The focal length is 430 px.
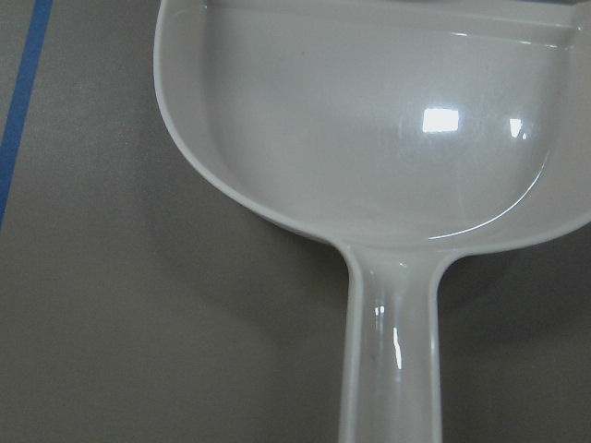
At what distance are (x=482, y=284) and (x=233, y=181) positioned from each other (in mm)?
138

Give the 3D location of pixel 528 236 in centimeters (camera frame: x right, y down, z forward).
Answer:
(8.6, 0.5, 15.9)

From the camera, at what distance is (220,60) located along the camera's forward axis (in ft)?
0.78

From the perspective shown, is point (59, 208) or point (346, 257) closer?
point (346, 257)

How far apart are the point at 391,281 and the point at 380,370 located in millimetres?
32

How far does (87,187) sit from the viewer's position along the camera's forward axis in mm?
227

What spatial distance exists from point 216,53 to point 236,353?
16.2cm

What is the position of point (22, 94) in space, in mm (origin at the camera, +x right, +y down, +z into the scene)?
(-152, -72, 237)

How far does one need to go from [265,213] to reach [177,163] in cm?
9.2

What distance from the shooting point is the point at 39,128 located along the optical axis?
23.3cm

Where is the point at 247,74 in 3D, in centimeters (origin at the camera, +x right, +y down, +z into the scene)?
(-2.7, -8.3, 23.9)

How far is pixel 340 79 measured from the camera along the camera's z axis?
0.782 ft

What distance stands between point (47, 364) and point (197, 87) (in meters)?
0.16

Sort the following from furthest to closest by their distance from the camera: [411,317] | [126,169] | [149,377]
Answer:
1. [126,169]
2. [149,377]
3. [411,317]

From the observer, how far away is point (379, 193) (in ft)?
0.74

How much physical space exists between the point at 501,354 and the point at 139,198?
20.0 centimetres

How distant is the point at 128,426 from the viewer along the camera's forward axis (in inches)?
8.04

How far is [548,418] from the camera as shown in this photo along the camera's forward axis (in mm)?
207

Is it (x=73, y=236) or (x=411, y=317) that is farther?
(x=73, y=236)

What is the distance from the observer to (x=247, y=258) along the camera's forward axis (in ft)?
0.72

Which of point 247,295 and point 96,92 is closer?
point 247,295

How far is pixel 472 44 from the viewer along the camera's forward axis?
0.24 metres

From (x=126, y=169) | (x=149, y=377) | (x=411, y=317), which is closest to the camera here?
(x=411, y=317)
